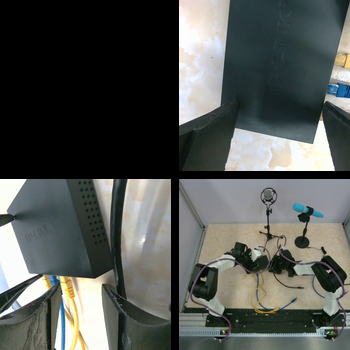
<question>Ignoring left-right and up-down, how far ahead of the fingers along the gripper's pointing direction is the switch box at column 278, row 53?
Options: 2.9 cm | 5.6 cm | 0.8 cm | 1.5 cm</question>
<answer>2.9 cm</answer>
